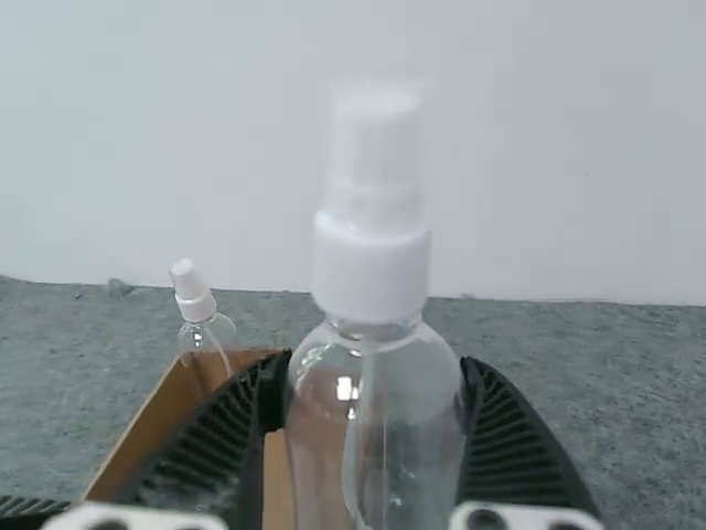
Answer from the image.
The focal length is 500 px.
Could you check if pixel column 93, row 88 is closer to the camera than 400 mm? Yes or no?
no
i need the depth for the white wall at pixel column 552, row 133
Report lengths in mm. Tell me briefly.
Its depth is about 404 mm.
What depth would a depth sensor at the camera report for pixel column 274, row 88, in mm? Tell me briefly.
437 mm from the camera.
